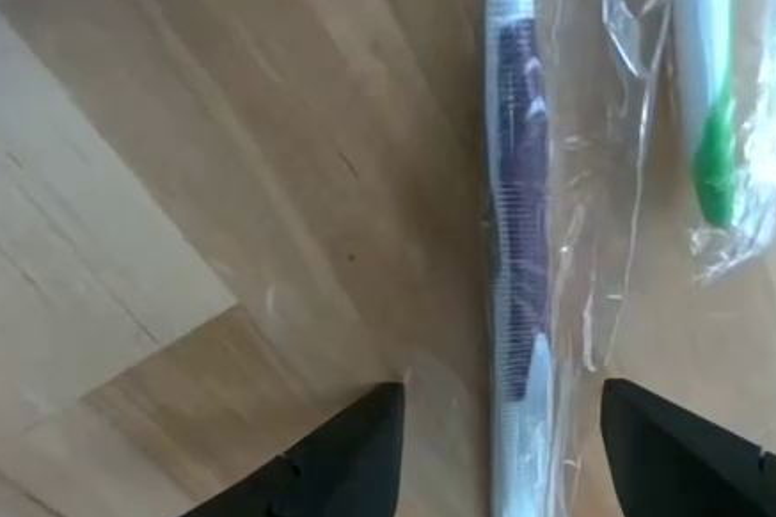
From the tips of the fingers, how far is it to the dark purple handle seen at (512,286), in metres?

0.028 metres

